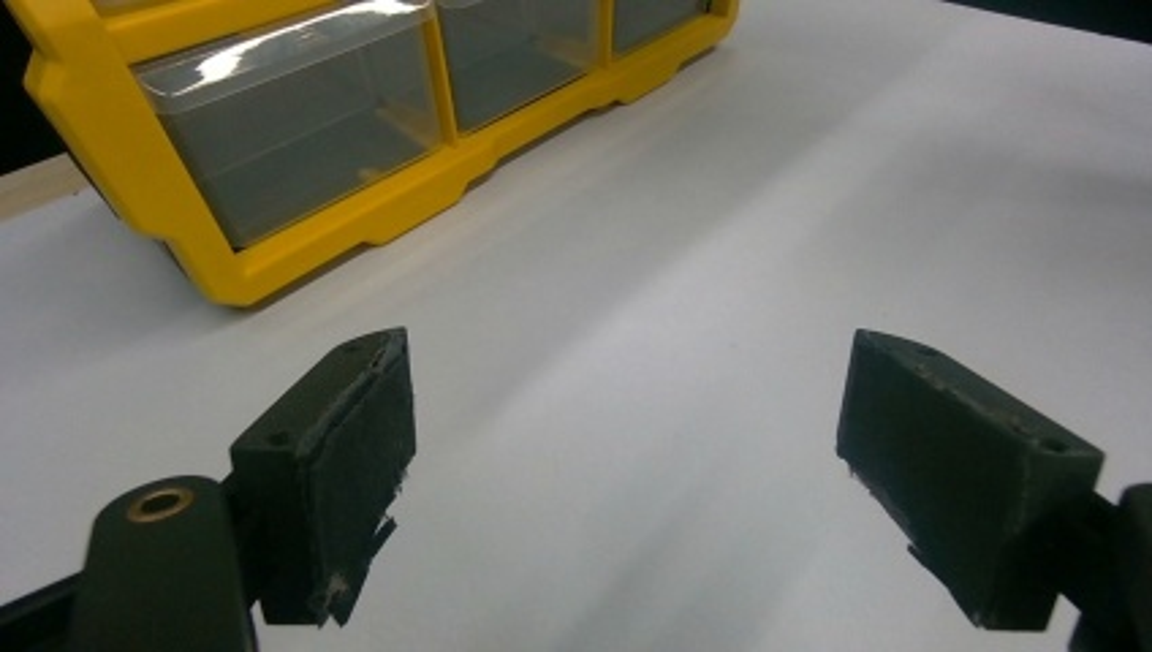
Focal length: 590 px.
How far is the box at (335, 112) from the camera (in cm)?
25.4
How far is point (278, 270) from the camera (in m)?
0.261
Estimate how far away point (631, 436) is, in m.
0.225
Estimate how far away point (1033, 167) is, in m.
0.341
